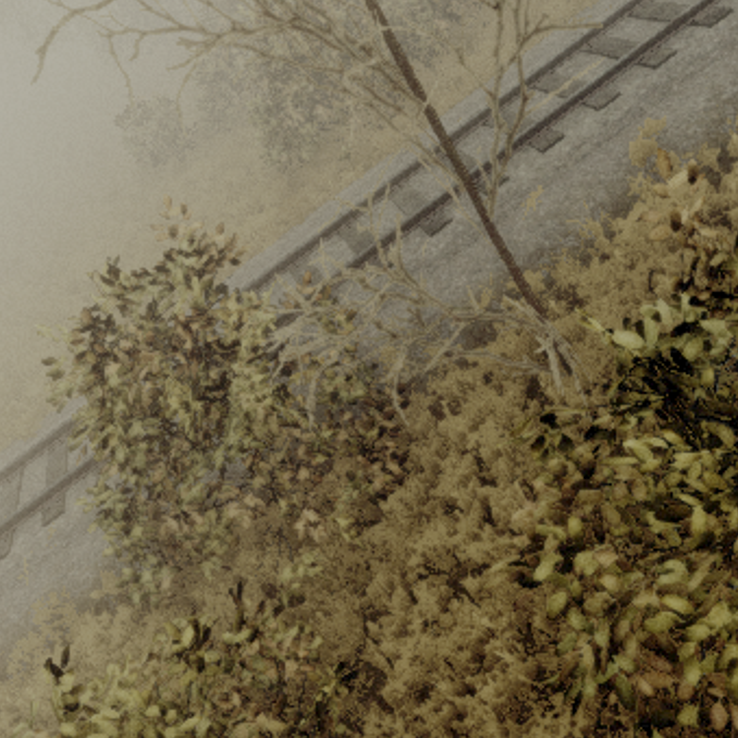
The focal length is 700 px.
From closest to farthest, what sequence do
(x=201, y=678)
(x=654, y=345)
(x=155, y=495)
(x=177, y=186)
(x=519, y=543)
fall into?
(x=654, y=345), (x=519, y=543), (x=201, y=678), (x=155, y=495), (x=177, y=186)

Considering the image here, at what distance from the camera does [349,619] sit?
6971mm

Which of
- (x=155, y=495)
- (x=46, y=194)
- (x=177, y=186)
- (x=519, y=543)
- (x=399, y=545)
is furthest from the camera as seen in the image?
(x=46, y=194)

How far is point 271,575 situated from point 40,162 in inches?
1281

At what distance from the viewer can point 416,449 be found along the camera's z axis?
8135mm

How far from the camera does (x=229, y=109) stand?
21.5 m

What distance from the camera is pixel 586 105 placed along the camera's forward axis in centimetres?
1028

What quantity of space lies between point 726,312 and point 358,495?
5.33 meters

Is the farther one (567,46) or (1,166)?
(1,166)

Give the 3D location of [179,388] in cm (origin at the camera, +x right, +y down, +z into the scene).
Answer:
(-179, 19, 685)

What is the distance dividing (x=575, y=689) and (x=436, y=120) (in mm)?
4453

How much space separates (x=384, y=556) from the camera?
7.08 m

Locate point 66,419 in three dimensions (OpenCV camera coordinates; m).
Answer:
(-5.32, 0.89, 12.85)

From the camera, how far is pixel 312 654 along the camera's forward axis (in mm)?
6053

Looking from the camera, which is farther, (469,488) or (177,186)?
(177,186)

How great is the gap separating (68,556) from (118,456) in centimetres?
435

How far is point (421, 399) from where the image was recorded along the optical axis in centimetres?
860

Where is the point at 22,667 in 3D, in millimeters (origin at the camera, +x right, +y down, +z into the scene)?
(-4410, 3842, 9375)

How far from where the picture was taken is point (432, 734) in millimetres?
5655

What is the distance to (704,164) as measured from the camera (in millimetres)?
8527

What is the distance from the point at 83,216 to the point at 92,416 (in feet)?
57.5

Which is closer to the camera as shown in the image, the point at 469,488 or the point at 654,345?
the point at 654,345
